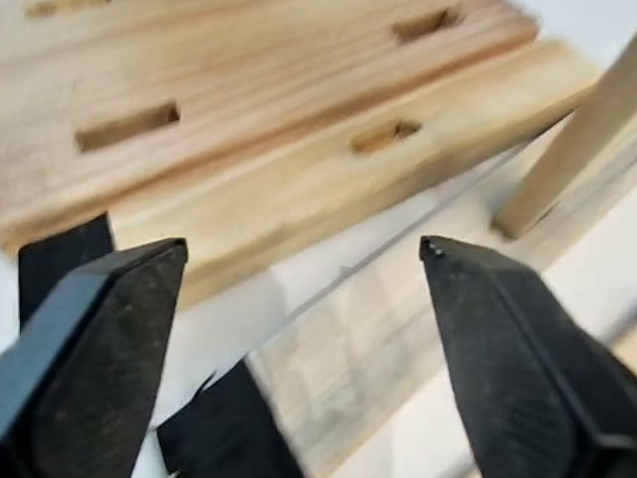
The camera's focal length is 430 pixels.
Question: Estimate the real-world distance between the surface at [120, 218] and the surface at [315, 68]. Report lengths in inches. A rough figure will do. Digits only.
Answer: 4

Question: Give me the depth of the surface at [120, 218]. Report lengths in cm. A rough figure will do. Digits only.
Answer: 14

